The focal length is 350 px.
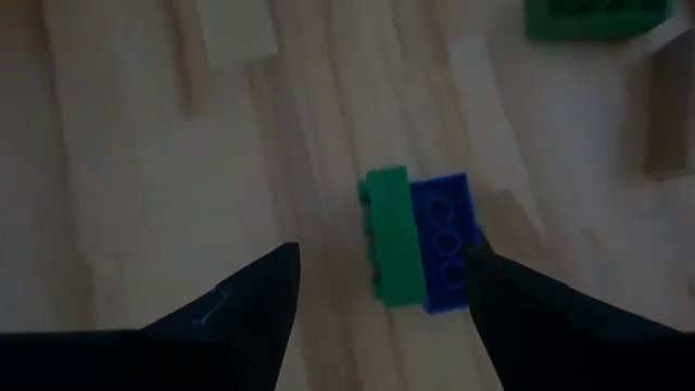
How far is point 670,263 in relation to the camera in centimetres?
18.9

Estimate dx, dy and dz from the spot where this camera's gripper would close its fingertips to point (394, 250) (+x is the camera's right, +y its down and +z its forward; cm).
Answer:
(1.0, 0.6, 5.6)

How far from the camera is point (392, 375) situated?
18.9 centimetres

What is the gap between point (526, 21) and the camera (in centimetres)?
20.9

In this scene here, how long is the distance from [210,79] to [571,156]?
215mm

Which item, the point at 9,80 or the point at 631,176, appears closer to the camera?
the point at 631,176

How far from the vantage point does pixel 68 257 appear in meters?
0.203

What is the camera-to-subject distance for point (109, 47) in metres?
0.217

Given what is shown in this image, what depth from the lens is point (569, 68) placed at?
204 millimetres

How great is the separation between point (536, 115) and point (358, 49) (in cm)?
11.0

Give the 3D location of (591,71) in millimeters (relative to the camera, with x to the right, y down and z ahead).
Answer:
(140, -73, 203)

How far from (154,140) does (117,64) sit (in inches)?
2.19

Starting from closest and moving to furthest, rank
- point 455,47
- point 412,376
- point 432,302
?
point 432,302 < point 412,376 < point 455,47

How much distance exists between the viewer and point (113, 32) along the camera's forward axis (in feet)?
0.716

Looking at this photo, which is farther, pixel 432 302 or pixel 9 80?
pixel 9 80

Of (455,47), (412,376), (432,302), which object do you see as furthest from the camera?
(455,47)

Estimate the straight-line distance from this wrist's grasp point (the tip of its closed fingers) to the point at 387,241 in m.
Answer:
0.058

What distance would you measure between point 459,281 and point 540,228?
0.064 meters

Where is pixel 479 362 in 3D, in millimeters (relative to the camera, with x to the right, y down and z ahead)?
(69, 88, 188)

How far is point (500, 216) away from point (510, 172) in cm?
3.1

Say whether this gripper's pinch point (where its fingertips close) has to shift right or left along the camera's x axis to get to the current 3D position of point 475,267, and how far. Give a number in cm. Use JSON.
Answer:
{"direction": "right", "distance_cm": 2.3}

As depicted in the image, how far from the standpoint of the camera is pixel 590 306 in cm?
6.7

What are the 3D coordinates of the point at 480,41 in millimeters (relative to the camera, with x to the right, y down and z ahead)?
(77, -92, 208)

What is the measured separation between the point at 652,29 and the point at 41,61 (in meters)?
0.369

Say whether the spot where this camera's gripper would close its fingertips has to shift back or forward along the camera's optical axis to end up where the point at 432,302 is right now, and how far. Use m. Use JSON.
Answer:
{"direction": "forward", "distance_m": 0.057}

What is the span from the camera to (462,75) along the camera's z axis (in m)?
0.206

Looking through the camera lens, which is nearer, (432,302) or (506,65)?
(432,302)
